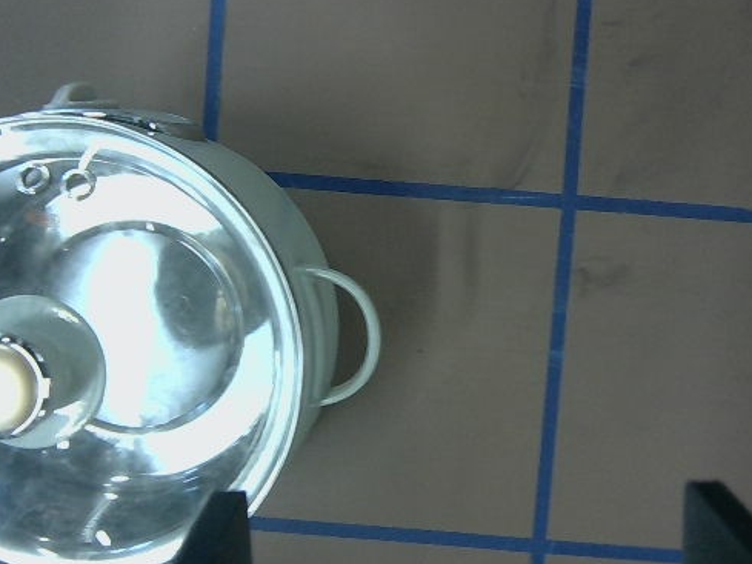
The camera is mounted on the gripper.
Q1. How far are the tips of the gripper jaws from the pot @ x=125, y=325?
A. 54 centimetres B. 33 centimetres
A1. B

